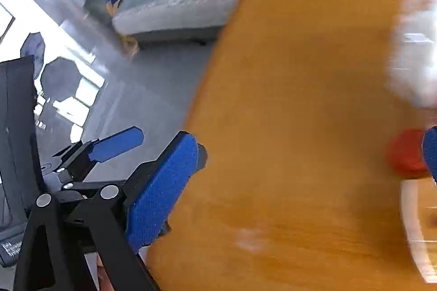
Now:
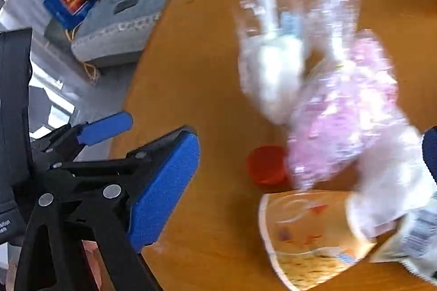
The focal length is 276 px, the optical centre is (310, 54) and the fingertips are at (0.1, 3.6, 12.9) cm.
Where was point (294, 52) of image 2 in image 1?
out of view
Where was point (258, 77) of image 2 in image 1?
[425, 53]
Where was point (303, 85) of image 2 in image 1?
out of view
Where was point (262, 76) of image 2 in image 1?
[430, 52]
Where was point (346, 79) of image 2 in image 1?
out of view
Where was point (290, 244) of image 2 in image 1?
out of view
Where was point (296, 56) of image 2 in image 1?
out of view
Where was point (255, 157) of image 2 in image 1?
[404, 140]
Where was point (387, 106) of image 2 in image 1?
out of view
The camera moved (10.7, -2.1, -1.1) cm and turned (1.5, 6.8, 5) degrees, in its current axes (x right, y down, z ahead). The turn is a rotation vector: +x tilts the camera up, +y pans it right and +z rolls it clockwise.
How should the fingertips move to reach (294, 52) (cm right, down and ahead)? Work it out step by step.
In image 1: out of view, so can't triangulate
Depth by eye ≈ 21.8 cm
Right of the camera = (x - centre x) · depth / focal length = (294 - 310) · 21.8 / 276 = -1.3 cm
Down from the camera = (y - centre y) · depth / focal length = (52 - 54) · 21.8 / 276 = -0.2 cm
Offset = (right, down, depth) - fingertips = (-1.3, -0.2, 21.8) - (0.1, 3.6, 12.9) = (-1.4, -3.8, 8.9) cm
Between the fingers? no
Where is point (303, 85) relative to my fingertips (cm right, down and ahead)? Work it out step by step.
In image 1: out of view, so can't triangulate
Depth by eye ≈ 22.0 cm
Right of the camera = (x - centre x) · depth / focal length = (303 - 310) · 22.0 / 276 = -0.6 cm
Down from the camera = (y - centre y) · depth / focal length = (85 - 54) · 22.0 / 276 = 2.5 cm
Offset = (right, down, depth) - fingertips = (-0.6, 2.5, 22.0) - (0.1, 3.6, 12.9) = (-0.7, -1.1, 9.1) cm
Between the fingers? no
